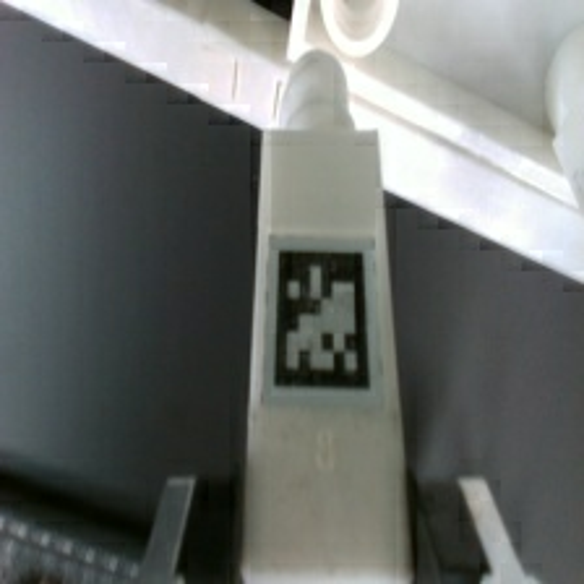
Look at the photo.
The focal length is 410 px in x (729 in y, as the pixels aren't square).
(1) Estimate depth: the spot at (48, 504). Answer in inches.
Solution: 16 inches
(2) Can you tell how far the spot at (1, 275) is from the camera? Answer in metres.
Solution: 0.30 metres
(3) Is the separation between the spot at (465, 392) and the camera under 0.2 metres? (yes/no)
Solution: no
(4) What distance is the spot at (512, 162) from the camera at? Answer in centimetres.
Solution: 19 centimetres
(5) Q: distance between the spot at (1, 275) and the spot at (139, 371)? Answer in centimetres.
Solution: 10 centimetres
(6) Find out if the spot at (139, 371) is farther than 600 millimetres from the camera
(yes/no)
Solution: no
